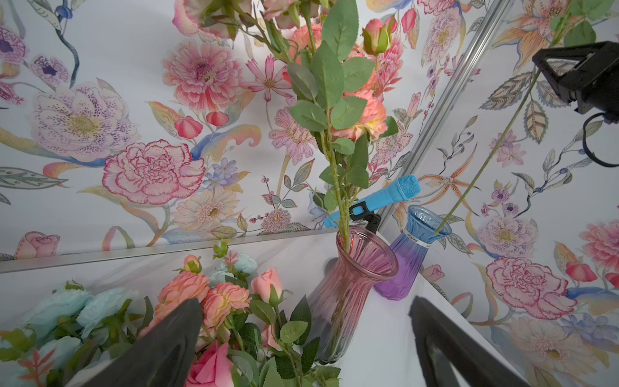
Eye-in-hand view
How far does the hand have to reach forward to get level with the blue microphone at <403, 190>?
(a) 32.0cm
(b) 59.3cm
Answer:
a
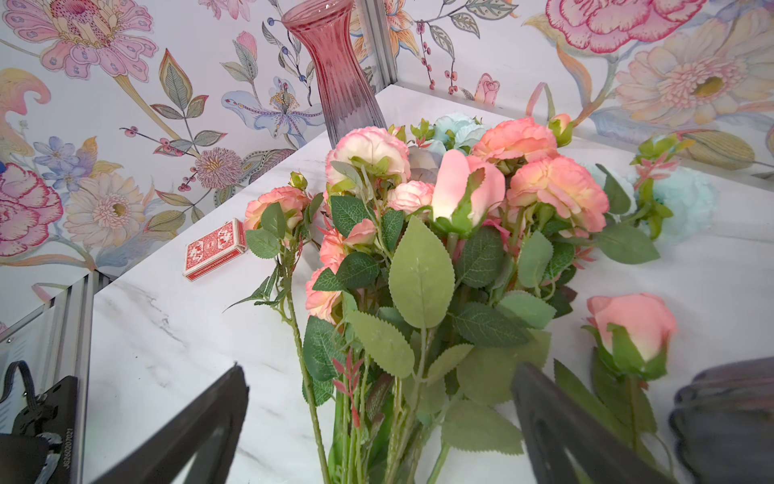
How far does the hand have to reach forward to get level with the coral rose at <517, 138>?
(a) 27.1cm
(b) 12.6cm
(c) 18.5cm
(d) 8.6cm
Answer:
c
